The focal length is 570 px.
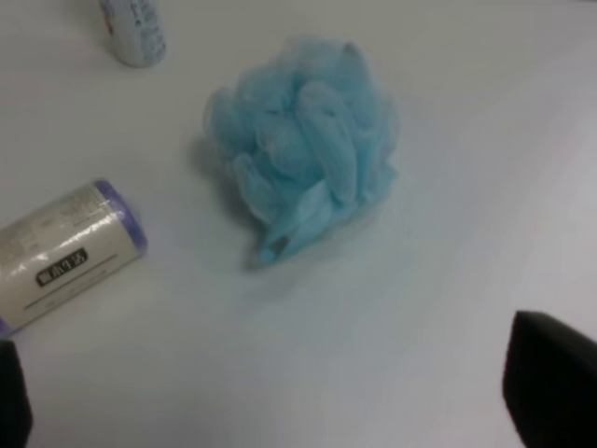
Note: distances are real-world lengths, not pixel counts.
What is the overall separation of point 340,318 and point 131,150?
23.1 cm

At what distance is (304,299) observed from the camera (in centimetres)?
40.5

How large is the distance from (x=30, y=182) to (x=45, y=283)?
5.31 inches

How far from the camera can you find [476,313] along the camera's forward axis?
0.397 meters

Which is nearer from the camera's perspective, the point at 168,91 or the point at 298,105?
the point at 298,105

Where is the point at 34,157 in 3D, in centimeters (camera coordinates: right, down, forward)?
(-22.5, -6.6, 48.2)

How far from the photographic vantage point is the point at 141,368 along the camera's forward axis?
0.380m

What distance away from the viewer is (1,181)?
18.46 inches

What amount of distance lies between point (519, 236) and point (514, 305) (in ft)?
0.193

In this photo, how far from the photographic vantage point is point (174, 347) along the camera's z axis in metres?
0.387

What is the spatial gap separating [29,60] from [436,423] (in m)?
0.485

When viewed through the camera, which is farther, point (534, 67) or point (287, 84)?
point (534, 67)

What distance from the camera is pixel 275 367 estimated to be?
0.378 meters

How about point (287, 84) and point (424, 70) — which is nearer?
point (287, 84)

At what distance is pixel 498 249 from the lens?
425 mm

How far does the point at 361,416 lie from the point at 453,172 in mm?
213

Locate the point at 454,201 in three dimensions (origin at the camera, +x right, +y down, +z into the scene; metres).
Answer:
(0.118, -0.027, 0.450)

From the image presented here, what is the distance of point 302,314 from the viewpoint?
1.309ft

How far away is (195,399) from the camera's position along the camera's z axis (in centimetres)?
36.8

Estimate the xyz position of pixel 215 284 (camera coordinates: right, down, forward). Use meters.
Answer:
(-0.064, 0.035, 0.413)

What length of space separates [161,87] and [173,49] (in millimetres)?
52
